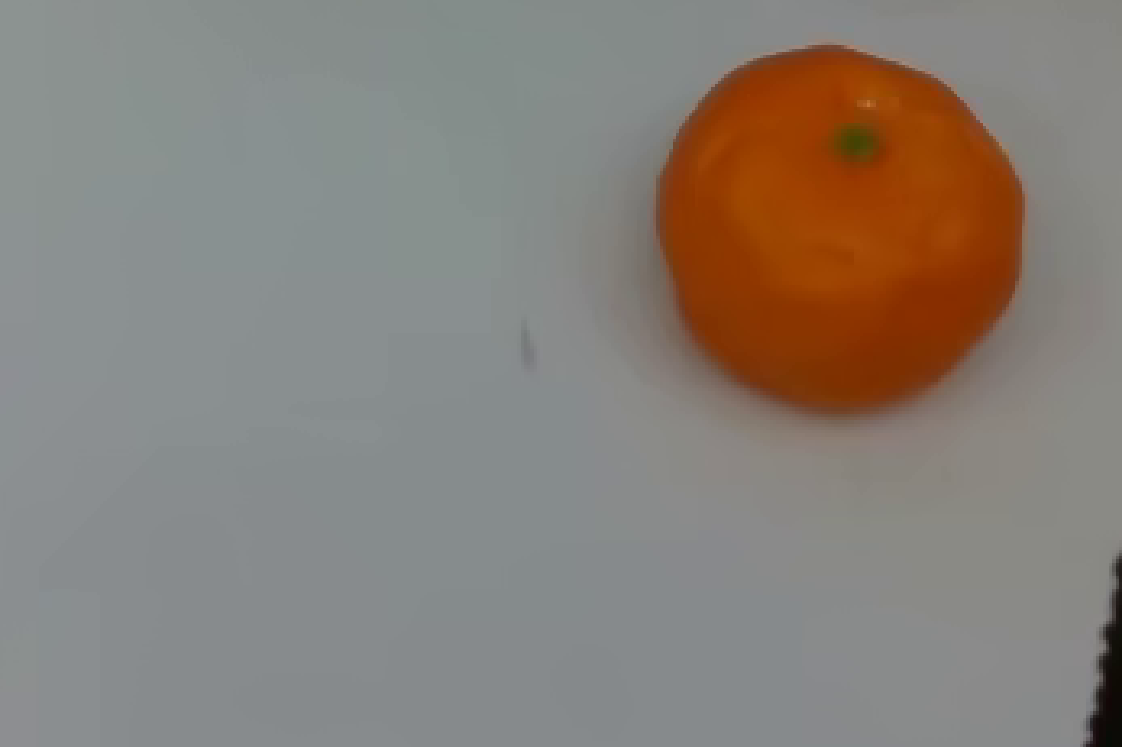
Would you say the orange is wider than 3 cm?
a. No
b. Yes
b. Yes

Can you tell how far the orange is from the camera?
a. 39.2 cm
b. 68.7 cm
a. 39.2 cm

